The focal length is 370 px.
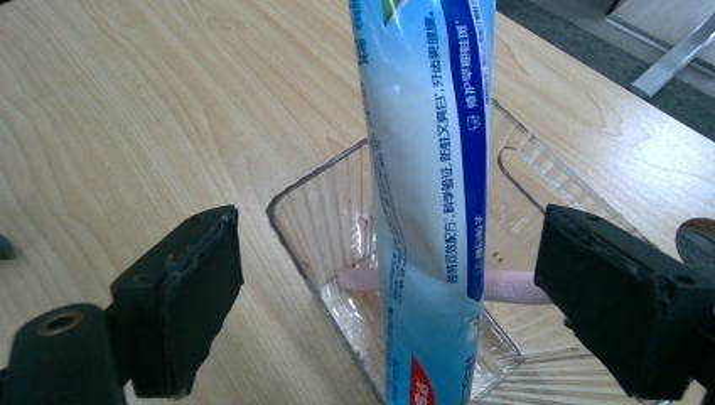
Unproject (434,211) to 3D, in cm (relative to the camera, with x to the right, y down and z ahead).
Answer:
(2.4, 0.3, 11.3)

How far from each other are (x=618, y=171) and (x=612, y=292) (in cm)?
23.2

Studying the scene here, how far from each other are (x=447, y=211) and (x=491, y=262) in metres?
0.10

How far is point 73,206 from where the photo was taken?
24.2 cm

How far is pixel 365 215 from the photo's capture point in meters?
0.17

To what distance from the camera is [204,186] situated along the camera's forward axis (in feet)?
0.82

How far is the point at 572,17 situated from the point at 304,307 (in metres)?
1.44

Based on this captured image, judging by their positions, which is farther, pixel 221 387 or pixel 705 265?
pixel 705 265

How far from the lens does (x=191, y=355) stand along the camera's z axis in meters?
0.07

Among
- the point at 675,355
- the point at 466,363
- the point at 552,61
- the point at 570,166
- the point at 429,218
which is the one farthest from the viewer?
the point at 552,61

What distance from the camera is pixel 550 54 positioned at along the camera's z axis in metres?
0.31

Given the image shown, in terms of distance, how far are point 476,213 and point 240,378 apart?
0.16m

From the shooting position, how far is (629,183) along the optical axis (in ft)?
0.82

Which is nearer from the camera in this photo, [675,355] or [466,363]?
[675,355]

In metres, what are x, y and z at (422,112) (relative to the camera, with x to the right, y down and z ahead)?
(0.019, -0.026, 0.104)

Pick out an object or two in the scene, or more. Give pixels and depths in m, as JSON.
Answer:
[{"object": "toothpaste tube", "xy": [427, 169], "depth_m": 0.109}]

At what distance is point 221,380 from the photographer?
193mm

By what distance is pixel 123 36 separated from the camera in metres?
0.32
